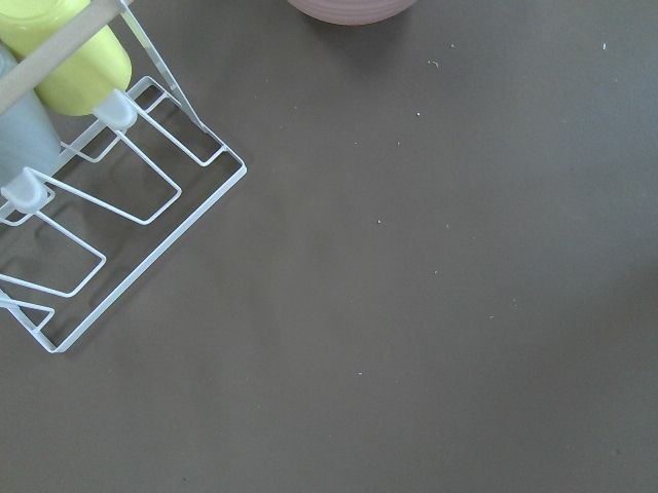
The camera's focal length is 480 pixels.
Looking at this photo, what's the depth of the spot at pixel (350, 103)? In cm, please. Around 45.1 cm.
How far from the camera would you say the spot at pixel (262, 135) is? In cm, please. Around 44.5 cm.
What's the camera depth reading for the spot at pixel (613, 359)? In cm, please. Around 40.2 cm.
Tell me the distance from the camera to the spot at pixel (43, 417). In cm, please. Around 39.6 cm.
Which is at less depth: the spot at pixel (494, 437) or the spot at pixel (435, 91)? The spot at pixel (494, 437).
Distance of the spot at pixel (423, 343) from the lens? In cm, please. Around 40.6 cm.
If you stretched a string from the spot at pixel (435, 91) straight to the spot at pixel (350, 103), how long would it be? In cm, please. Around 8.1 cm.
